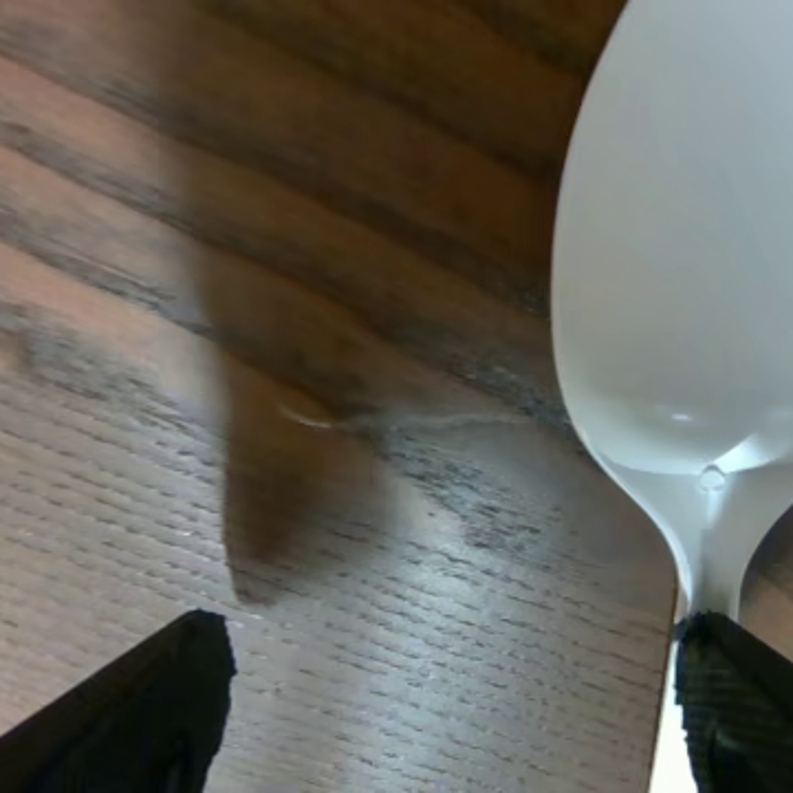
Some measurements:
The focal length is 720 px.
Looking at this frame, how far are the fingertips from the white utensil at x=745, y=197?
6.6 centimeters
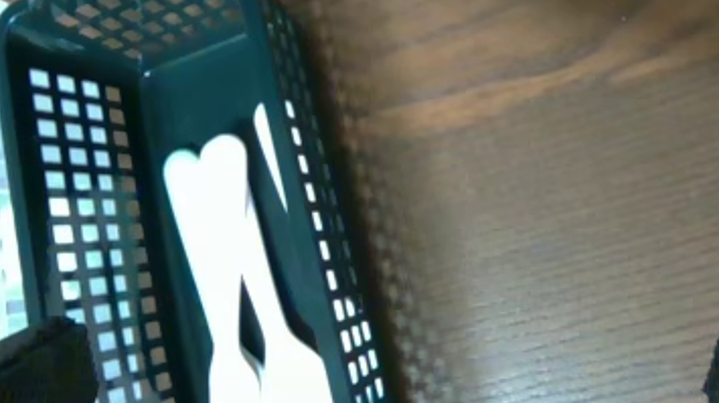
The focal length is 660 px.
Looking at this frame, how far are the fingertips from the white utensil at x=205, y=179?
25.0 centimeters
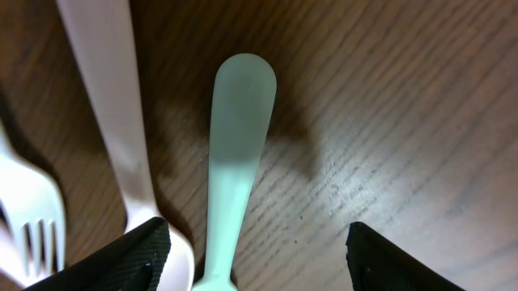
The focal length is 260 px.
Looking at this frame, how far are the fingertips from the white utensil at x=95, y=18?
9.5 centimeters
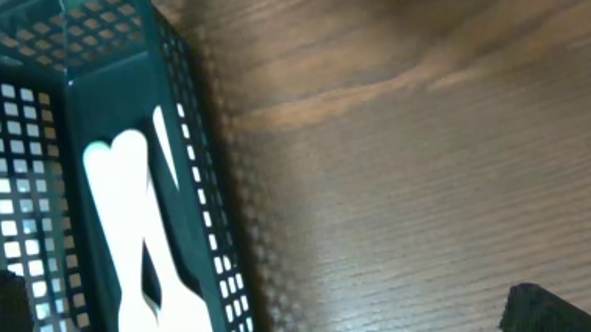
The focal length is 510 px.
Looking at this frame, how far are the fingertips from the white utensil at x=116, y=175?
24.8 centimeters
